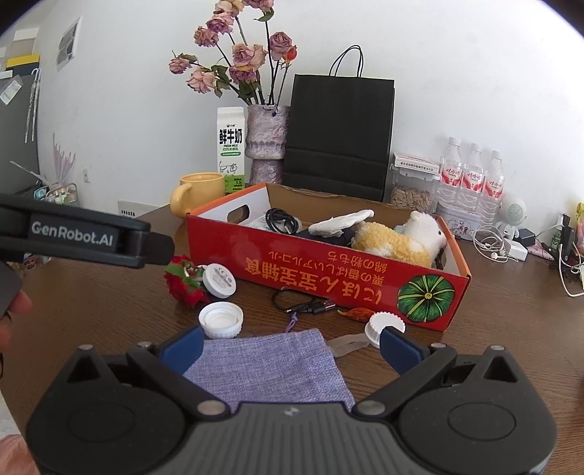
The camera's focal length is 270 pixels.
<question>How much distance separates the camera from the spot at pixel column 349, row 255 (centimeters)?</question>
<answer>25.9</answer>
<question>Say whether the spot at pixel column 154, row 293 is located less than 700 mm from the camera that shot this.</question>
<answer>Yes.</answer>
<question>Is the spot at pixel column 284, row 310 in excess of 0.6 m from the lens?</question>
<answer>No.</answer>
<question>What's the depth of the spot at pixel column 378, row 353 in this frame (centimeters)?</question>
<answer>23.5</answer>
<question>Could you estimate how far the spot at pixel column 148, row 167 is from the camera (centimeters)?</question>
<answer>100.0</answer>
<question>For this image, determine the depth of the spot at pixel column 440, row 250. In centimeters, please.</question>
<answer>35.1</answer>
